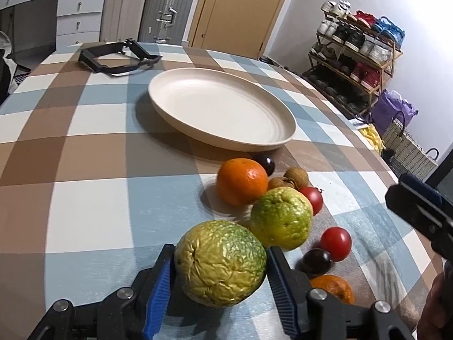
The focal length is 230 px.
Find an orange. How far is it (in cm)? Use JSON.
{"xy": [242, 179], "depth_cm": 16.8}
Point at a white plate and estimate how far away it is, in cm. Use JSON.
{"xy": [218, 108], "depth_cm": 29.2}
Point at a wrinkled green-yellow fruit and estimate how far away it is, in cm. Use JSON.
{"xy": [220, 262], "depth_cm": 9.7}
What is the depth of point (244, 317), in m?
0.130
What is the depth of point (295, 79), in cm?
56.5
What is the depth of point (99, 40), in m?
1.191
